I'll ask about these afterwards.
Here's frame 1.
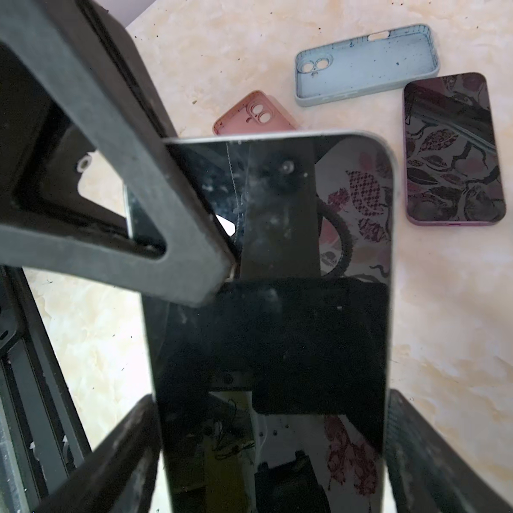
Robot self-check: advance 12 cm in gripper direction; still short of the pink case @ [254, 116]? Yes
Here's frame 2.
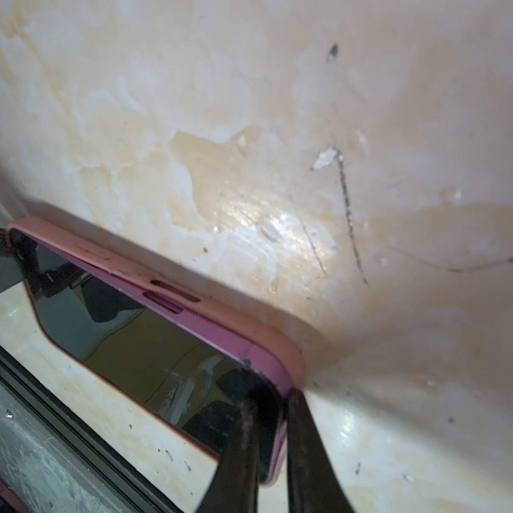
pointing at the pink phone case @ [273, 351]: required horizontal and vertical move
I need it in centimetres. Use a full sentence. Along its own axes, the gripper should go toward the pink phone case @ [273, 351] by 0.2 cm right and 1.7 cm up.
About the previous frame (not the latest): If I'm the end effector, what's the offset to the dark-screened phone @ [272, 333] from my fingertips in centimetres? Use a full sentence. To land the fingertips on the dark-screened phone @ [272, 333], translate the gripper 0.2 cm right, 2.9 cm up and 0.1 cm forward.
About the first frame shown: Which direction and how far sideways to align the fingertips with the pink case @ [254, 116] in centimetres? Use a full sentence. Lining my fingers up with the pink case @ [254, 116] takes a sideways move of 1.5 cm left.
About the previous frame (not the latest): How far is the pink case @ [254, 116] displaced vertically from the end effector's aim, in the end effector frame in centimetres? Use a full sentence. Viewed through the wrist-mounted camera, the pink case @ [254, 116] is displaced vertically from the gripper's boresight by 6.0 cm up.
